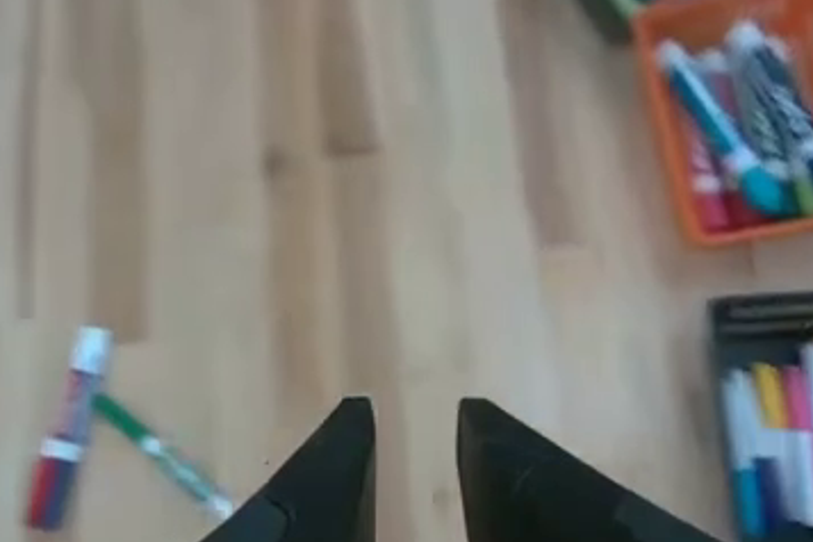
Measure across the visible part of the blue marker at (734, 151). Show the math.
Actual size: about 12.5 cm
Endpoints: (659, 46), (778, 212)
Size in the image = sqrt((778 - 659)^2 + (212 - 46)^2) = 204 px
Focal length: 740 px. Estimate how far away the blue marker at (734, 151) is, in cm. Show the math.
Depth = focal length * actual size / size in the image = 740 * 12.5 / 204 = 45.3 cm
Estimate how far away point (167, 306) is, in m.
0.511
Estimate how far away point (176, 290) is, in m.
0.512
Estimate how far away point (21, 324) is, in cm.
52.6
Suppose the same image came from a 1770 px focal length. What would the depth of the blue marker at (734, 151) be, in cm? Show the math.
Depth = focal length * actual size / size in the image = 1770 * 12.5 / 204 = 108.5 cm
